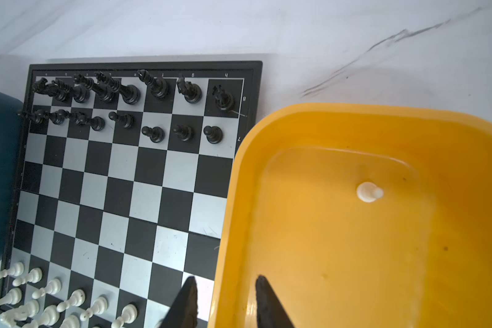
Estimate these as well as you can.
Tell me the along-axis distance from the gripper's tips to the board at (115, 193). Measure in metres. Digits only.
0.133
Figure out the distance from the fingertips to the single white pawn. Measure in metres. Digits only.
0.146
State the gripper-frame displacement from the fingertips to the yellow bin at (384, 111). Measure in metres.
0.097 to the right; 0.062 up; 0.061 forward
The board on the left side of the tool? Yes or no?
yes
